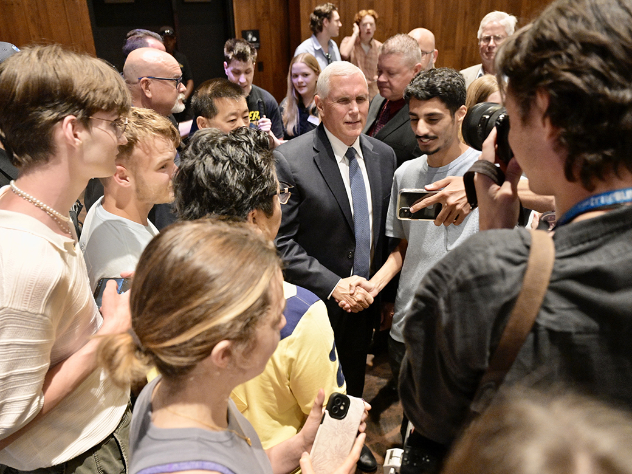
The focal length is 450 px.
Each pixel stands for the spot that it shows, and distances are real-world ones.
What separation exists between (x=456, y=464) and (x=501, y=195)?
60cm

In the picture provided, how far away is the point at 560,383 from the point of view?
63 centimetres

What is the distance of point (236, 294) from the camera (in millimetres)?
764

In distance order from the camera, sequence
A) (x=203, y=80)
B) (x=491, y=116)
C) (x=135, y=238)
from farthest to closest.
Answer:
(x=203, y=80), (x=135, y=238), (x=491, y=116)

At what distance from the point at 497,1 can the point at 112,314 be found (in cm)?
621

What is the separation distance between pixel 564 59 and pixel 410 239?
1.50 meters

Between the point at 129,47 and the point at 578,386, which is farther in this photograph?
the point at 129,47

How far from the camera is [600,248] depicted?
2.01 ft

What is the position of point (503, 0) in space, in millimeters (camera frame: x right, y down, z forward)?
(2367, -2989, 5688)

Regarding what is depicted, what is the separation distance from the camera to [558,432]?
41 centimetres

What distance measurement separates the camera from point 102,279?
1460mm

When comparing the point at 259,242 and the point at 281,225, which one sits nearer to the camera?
the point at 259,242

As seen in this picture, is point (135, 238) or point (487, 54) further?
point (487, 54)

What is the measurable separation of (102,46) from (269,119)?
7.85 feet

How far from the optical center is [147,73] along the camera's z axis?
8.66 feet

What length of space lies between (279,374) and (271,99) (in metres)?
3.49

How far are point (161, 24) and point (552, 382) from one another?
5768 millimetres

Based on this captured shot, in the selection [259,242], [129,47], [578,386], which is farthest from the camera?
[129,47]

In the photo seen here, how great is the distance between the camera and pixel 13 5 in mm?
4316

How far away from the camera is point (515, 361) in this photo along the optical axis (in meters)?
0.62

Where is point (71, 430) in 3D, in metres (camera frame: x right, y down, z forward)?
(-0.60, 0.48, 1.12)

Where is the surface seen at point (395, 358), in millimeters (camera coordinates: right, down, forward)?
(402, 613, 2272)

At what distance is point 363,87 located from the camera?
92.0 inches
